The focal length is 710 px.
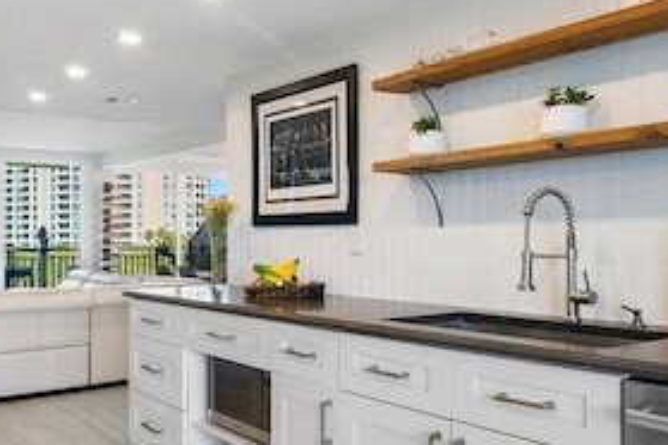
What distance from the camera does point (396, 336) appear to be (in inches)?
86.5

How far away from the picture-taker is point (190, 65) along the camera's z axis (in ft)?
14.6

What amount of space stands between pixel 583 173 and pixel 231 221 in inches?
96.3

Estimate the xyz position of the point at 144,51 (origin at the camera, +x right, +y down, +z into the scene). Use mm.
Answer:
(-1119, -996, 4140)

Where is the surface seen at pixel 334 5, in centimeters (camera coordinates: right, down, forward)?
(-1, -99, 335)

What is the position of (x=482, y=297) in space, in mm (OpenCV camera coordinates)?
(579, 305, 2894)

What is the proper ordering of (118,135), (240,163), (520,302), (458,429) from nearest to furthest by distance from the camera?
(458,429) → (520,302) → (240,163) → (118,135)

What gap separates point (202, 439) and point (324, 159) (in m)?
1.53

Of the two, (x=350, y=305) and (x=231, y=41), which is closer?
(x=350, y=305)

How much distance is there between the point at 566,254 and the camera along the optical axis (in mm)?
2557

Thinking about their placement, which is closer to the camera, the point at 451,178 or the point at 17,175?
the point at 451,178

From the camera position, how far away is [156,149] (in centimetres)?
855

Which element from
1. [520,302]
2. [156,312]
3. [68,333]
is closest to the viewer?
[520,302]

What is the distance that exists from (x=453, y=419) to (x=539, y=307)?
81 cm

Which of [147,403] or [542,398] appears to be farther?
[147,403]

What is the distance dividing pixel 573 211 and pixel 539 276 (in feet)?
0.89

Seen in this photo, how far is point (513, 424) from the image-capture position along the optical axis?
6.15 feet

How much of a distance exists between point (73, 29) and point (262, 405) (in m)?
2.22

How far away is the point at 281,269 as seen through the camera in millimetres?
3686

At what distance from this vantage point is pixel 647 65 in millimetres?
2444

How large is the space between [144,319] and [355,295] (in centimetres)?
108

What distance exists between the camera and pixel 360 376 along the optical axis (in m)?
2.35

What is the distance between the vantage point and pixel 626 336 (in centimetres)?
231
